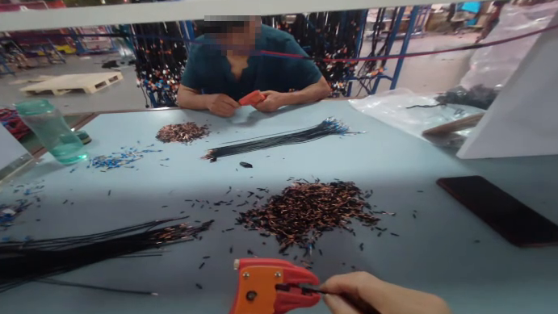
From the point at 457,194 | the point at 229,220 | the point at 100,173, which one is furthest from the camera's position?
the point at 100,173

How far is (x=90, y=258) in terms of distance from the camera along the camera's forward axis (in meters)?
0.31

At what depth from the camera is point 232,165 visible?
535 millimetres

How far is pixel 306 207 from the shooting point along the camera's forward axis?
0.41m

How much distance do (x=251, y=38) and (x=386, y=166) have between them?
63.7cm

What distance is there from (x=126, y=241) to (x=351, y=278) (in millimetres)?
311

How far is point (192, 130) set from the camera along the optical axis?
68.9cm

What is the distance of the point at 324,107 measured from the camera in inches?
33.29

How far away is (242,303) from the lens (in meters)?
0.19

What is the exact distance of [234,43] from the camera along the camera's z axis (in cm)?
77.8

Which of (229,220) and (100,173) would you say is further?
(100,173)

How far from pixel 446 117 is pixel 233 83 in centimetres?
64.9

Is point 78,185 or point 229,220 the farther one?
point 78,185

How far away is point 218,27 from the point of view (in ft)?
2.41

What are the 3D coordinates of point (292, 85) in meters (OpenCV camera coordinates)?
(0.040, -0.325, 0.896)

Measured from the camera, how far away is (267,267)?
20.5 centimetres

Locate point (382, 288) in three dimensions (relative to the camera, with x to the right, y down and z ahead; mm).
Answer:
(74, 127, 192)

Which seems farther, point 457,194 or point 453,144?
point 453,144

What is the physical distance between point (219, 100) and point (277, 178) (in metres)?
0.37

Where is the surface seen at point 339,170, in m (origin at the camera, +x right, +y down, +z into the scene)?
(0.116, 0.036, 0.524)

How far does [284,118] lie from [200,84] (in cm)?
38.0

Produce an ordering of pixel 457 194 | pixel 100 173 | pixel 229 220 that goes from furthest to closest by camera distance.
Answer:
pixel 100 173
pixel 457 194
pixel 229 220

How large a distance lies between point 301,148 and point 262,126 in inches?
6.81
